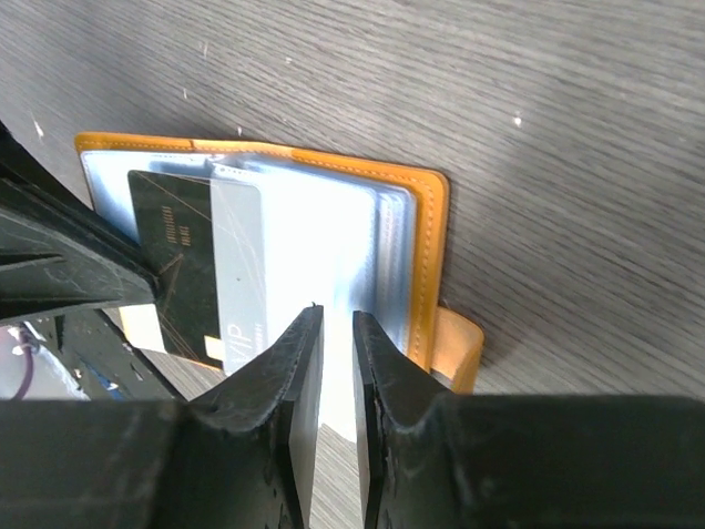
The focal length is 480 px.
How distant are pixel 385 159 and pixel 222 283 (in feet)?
0.258

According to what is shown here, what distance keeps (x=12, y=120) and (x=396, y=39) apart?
31.2 cm

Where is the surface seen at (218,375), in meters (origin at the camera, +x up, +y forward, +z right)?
(-0.057, 0.247, -0.069)

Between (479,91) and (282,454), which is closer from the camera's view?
(282,454)

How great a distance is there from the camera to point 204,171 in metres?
0.168

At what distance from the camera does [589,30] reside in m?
0.101

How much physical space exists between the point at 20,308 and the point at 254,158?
0.114 meters

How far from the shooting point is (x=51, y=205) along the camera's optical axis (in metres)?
0.179

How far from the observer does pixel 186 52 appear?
0.184 m

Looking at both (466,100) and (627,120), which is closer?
(627,120)

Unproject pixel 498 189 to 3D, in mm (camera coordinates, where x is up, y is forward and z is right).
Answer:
(19, 124, 37)

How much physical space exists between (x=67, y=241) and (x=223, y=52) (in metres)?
0.090

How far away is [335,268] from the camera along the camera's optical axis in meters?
0.151

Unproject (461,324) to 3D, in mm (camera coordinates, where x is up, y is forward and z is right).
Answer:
(-18, 141, 32)

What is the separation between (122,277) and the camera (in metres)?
0.186

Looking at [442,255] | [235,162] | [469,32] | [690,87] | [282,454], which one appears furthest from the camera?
[235,162]

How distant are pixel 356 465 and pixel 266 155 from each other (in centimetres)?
12.9

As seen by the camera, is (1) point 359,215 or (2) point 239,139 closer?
(1) point 359,215

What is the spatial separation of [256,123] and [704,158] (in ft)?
0.435

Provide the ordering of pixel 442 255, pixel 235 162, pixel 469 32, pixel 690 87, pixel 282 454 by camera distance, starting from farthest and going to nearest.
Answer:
pixel 235 162, pixel 442 255, pixel 469 32, pixel 690 87, pixel 282 454

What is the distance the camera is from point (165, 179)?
0.169 meters

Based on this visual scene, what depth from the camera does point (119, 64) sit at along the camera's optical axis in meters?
0.216

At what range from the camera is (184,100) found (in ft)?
0.636
